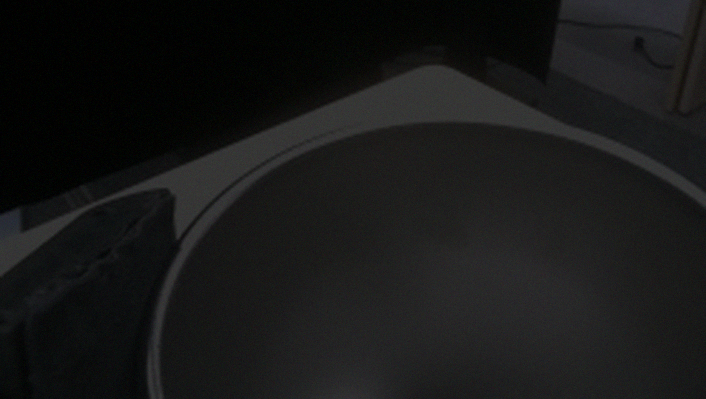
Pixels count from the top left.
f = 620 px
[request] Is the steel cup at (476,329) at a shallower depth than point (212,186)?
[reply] yep
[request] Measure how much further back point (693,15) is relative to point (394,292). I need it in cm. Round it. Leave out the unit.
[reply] 136
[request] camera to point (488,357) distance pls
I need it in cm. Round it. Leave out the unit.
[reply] 12
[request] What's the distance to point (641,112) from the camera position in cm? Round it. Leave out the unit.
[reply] 167
